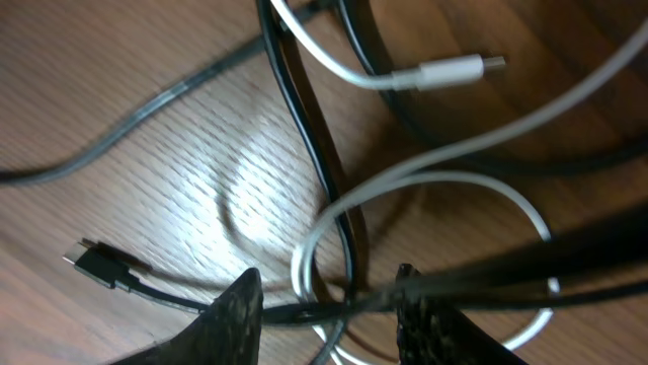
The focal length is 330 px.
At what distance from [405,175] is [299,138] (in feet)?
0.129

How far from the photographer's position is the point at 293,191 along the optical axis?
122 millimetres

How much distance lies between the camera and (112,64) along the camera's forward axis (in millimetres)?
116

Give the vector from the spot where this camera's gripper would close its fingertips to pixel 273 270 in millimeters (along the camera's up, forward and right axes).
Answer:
(-1, 37, -19)

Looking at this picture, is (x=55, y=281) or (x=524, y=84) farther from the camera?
(x=55, y=281)

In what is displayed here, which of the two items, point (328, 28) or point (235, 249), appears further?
point (235, 249)

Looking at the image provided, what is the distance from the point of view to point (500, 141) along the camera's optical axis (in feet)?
0.354

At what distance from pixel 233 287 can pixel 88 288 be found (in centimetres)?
10.5

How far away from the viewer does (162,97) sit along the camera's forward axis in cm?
11.7

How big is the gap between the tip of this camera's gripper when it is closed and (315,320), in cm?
4.2

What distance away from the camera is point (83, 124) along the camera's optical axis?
0.124 metres

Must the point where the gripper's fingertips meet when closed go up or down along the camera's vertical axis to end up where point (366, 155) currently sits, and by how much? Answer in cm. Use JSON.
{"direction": "up", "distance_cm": 4.4}

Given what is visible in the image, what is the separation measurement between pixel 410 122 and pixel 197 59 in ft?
0.246

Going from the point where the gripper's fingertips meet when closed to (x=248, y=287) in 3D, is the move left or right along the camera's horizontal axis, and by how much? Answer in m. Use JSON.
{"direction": "left", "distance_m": 0.019}

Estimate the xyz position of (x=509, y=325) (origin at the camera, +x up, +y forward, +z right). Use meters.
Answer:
(-0.056, 0.126, 0.073)

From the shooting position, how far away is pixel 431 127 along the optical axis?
10.9 cm

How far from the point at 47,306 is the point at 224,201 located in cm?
10.9

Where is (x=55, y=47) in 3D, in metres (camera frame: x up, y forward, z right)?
(0.048, 0.117, -0.095)

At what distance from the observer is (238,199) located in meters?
0.125

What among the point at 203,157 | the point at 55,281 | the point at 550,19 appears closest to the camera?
the point at 550,19

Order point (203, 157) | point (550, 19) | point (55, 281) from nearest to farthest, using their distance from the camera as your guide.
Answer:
point (550, 19)
point (203, 157)
point (55, 281)

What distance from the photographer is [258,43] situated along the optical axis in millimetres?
108

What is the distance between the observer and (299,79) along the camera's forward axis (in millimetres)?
110

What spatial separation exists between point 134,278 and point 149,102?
0.075 metres

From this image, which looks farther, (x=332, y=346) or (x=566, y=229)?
(x=332, y=346)

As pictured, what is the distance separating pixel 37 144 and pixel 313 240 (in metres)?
0.115

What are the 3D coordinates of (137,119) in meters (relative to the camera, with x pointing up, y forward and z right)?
(0.023, 0.120, -0.068)
